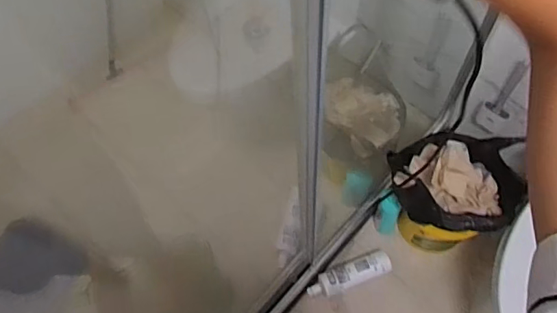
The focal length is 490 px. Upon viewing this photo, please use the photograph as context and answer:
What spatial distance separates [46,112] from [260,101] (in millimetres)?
791

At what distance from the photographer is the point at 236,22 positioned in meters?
2.033

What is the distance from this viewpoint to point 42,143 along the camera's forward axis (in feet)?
6.026

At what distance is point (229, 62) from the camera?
82.26 inches

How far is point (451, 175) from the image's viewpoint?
1.284m

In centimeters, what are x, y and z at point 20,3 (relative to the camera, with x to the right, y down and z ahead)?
(-84.0, -49.9, 160.5)

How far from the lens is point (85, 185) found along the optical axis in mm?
1920

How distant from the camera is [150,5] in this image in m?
1.902

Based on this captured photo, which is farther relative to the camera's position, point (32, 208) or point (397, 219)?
point (32, 208)

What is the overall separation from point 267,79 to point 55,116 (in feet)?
2.643

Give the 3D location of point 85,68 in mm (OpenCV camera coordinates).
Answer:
(-712, -327, 1828)

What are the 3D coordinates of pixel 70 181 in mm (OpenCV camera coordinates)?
(-799, 97, 1910)

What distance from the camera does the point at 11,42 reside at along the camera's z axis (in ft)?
5.447

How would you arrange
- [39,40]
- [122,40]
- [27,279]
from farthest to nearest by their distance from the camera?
[122,40]
[39,40]
[27,279]

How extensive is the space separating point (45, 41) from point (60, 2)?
14.9cm

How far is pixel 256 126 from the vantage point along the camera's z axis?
1.772 m

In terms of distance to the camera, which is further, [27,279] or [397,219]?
[397,219]

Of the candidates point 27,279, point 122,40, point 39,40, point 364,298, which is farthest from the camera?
point 122,40

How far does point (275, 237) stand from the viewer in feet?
5.481

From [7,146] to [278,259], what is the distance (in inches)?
41.24

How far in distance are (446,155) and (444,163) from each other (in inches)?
0.88

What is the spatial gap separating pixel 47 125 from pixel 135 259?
65.1cm
